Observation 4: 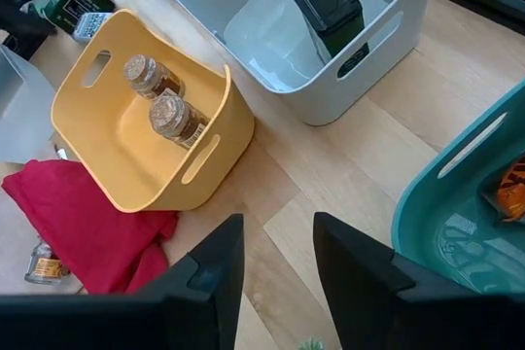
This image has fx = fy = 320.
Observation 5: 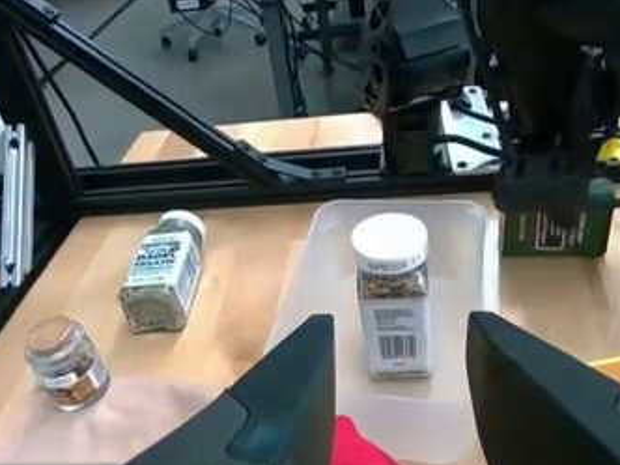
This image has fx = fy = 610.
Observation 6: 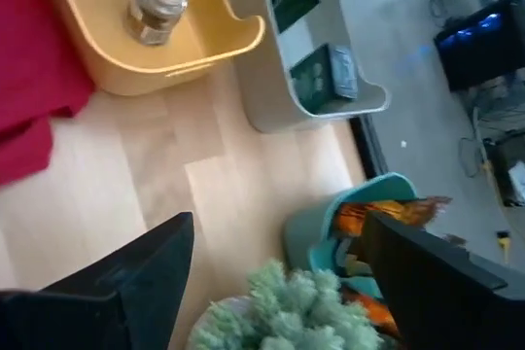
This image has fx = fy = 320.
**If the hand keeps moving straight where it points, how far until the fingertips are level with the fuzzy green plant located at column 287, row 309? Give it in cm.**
6.8 cm

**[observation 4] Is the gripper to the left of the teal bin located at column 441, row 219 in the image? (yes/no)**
Yes

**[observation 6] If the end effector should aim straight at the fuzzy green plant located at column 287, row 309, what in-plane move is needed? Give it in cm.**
Right by 1.6 cm, then down by 10.2 cm

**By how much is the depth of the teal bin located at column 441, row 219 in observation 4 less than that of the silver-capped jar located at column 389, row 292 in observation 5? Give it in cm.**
14.0 cm

